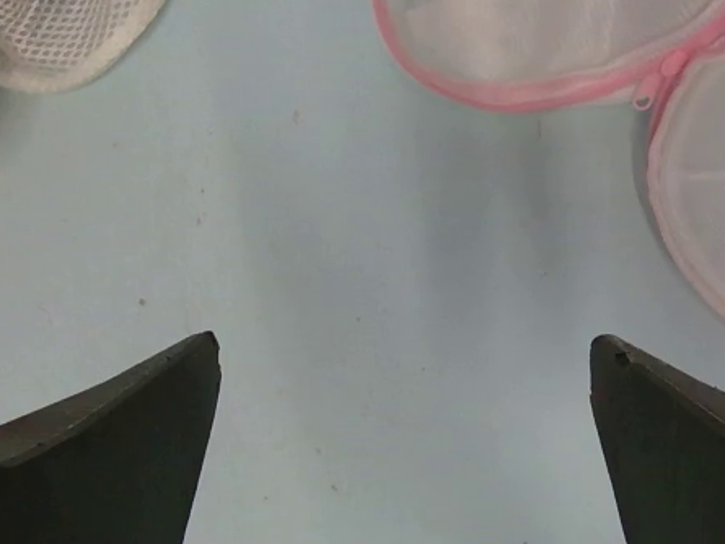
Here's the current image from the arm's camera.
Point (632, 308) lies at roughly twenty-seven centimetres from the camera.
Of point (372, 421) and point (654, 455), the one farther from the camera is point (372, 421).
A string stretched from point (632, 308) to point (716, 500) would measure twenty centimetres.
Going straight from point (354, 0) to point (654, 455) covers twenty-six centimetres.
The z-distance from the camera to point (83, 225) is thirty-seven centimetres.
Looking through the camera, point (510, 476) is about twenty-nine centimetres away.
